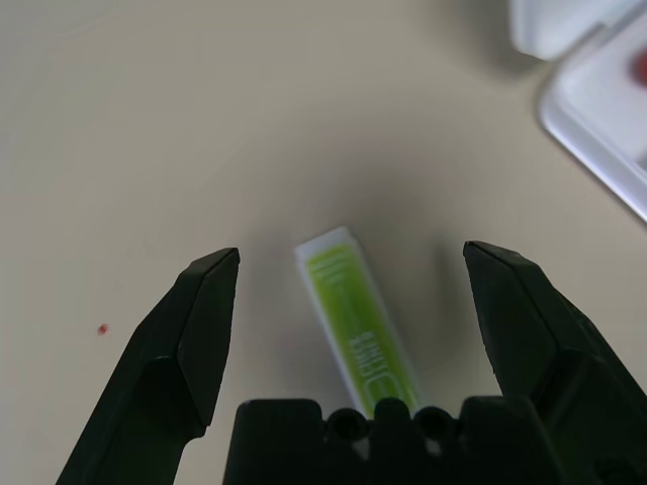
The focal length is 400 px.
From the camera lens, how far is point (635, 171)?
0.481 feet

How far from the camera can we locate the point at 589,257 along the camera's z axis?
0.484 ft

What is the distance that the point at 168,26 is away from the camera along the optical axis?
20.3 centimetres

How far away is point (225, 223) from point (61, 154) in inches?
4.02

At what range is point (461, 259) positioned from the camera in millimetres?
157

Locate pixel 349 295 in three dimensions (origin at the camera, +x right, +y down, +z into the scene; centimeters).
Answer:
(1.0, 2.0, 15.8)

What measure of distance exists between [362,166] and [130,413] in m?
0.13

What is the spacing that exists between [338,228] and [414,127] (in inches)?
2.12

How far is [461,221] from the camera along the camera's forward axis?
6.27 inches

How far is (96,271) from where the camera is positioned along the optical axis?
0.626 ft

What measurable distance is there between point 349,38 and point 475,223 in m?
0.10

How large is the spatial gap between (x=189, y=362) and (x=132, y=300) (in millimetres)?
116

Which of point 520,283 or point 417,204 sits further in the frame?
point 417,204

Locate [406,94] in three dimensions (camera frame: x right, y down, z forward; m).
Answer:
(0.036, -0.064, 0.172)

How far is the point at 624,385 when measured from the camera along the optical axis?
70 millimetres

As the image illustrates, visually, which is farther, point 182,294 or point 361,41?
point 361,41

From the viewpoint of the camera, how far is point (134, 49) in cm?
20.5

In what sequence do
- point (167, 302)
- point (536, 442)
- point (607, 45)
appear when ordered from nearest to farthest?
point (536, 442)
point (167, 302)
point (607, 45)

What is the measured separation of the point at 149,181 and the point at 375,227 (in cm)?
11.1

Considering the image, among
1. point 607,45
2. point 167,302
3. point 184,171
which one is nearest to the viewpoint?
point 167,302

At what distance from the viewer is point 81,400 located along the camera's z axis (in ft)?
0.59

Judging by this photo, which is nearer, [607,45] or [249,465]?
[249,465]

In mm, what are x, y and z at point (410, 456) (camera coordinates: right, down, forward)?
(14, 33, 61)
